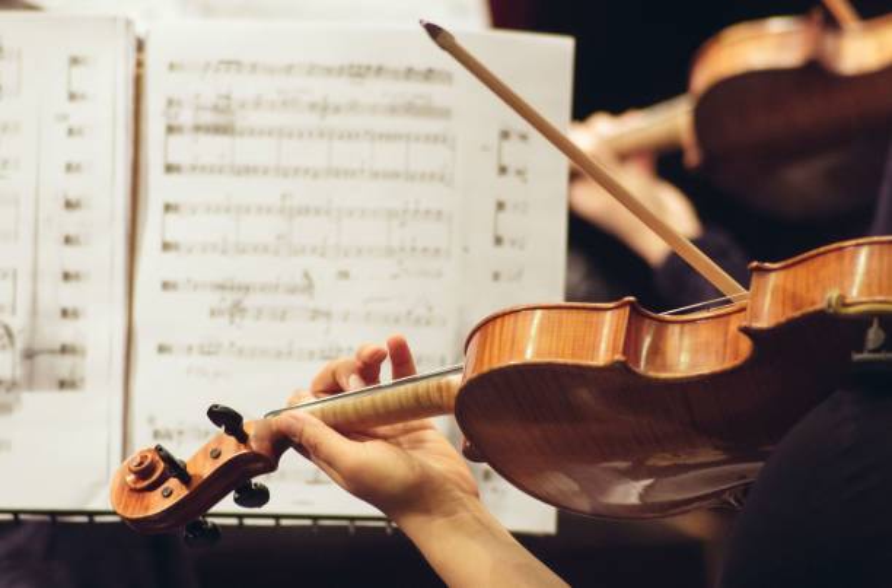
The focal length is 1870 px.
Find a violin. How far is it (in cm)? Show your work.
Pixel: (589, 394)
Edge pixels: (111, 499), (886, 330)
Apparent size = √((886 − 111)² + (499 − 330)²) = 793 px
True size ≈ 46.4 cm
Depth = focal length × true size / apparent size = 1870 × 46.4 / 793 = 109.4 cm
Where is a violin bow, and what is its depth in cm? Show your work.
Pixel: (591, 167)
Edge pixels: (421, 21), (742, 298)
Apparent size = √((742 − 421)² + (298 − 21)²) = 424 px
True size ≈ 27.8 cm
Depth = focal length × true size / apparent size = 1870 × 27.8 / 424 = 122.6 cm
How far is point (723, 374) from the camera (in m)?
1.06
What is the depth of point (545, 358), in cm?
107.3
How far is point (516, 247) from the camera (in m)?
1.44
